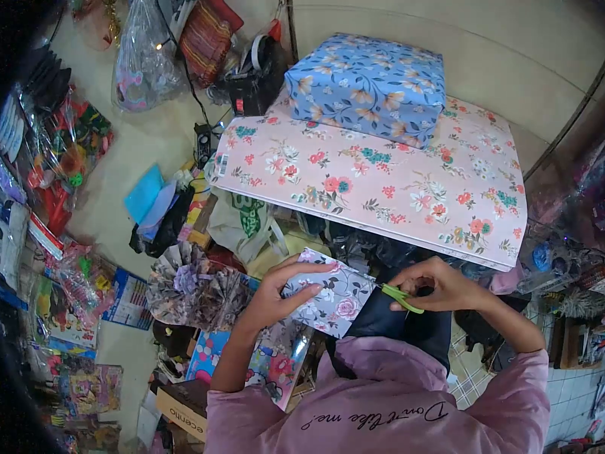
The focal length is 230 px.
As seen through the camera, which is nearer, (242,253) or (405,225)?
(405,225)

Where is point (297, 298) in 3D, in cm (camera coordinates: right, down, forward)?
(-0.8, 9.2, 29.2)

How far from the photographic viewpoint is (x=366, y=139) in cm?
30.5

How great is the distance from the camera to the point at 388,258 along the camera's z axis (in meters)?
0.568

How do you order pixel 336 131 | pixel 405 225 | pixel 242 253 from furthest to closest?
1. pixel 242 253
2. pixel 336 131
3. pixel 405 225

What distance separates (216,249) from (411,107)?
2.882 feet

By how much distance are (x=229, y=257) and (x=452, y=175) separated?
870mm

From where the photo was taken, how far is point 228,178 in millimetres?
355

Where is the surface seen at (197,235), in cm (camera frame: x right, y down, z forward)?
(-38.2, 3.0, 77.7)

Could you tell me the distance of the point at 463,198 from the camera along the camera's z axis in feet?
0.829

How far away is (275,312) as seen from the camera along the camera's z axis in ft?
0.962

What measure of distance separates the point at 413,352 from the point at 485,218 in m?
0.354

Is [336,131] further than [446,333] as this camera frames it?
No

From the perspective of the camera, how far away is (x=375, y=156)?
0.290 m

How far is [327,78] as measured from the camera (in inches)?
9.90

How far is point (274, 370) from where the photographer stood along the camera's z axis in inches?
23.40

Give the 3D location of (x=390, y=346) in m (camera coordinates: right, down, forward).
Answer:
(0.188, 0.270, 0.442)

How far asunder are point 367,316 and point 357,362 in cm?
13.1

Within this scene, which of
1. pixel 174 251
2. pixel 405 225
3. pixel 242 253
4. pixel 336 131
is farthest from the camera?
pixel 242 253

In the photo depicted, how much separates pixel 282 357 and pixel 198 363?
29.9cm

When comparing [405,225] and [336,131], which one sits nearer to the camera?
[405,225]

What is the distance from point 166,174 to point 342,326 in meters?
0.937

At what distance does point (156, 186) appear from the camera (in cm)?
82.9
